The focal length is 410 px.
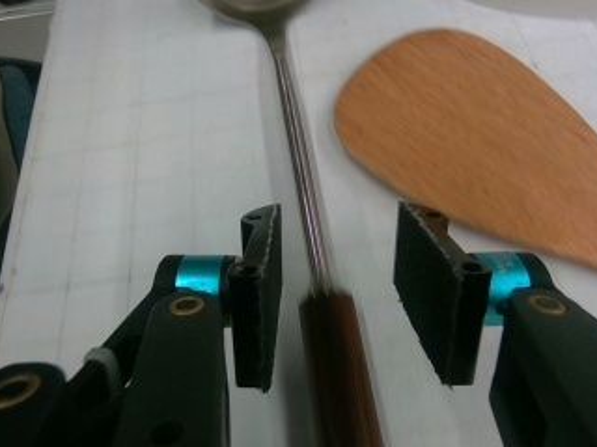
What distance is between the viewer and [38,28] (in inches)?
46.63

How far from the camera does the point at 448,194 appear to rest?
136 mm

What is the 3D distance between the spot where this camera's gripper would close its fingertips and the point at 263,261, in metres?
0.039

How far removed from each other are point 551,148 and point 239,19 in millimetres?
145

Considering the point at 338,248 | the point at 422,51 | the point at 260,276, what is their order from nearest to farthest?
the point at 260,276
the point at 338,248
the point at 422,51

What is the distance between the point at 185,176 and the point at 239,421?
3.60 inches

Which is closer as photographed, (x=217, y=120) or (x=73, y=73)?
(x=217, y=120)

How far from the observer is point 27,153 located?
17.3cm

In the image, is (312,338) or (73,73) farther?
(73,73)

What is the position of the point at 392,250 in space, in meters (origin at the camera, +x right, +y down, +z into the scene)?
(0.032, 0.009, 0.139)

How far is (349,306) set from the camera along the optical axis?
133 millimetres

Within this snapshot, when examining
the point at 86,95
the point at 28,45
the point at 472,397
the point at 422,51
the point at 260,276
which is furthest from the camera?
the point at 28,45

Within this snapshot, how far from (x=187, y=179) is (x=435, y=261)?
0.359ft

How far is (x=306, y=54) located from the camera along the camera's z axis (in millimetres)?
178

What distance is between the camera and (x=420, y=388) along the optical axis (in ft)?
0.397

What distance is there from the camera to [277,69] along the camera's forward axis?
177 mm

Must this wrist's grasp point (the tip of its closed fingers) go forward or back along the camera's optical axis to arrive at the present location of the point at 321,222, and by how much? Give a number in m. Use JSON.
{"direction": "forward", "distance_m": 0.033}

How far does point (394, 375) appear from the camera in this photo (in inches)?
4.85

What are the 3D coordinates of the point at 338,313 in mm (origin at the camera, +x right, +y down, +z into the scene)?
(13, 29, 131)

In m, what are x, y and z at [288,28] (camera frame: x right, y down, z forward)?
(-0.005, -0.090, 0.186)

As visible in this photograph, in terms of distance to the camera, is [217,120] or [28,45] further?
[28,45]

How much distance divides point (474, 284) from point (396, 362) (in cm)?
6.6

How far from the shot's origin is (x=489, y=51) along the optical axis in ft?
0.519

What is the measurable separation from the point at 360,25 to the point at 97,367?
175mm

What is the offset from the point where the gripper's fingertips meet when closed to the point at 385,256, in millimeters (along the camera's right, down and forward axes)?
(21, 5, 26)

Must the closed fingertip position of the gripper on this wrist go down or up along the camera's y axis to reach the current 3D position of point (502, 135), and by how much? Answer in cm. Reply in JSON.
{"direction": "up", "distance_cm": 3.8}
